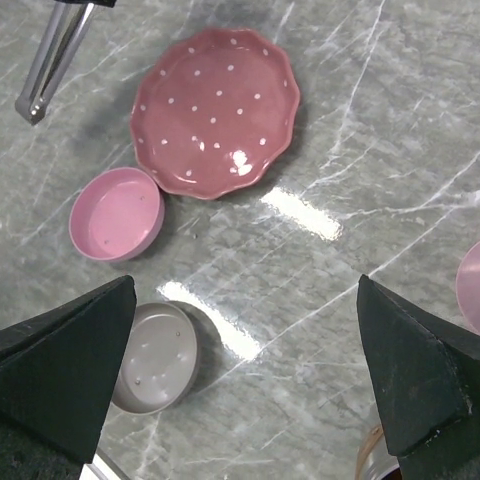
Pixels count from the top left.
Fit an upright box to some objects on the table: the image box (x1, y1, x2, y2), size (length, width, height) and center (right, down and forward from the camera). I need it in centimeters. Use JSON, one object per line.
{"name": "pink polka dot plate", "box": [130, 29, 300, 200], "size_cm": [19.1, 18.7, 2.0], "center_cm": [-3.0, -14.0, 44.0]}
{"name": "pink bowl", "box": [69, 168, 164, 262], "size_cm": [11.5, 10.6, 4.0], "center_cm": [-13.8, -2.5, 45.0]}

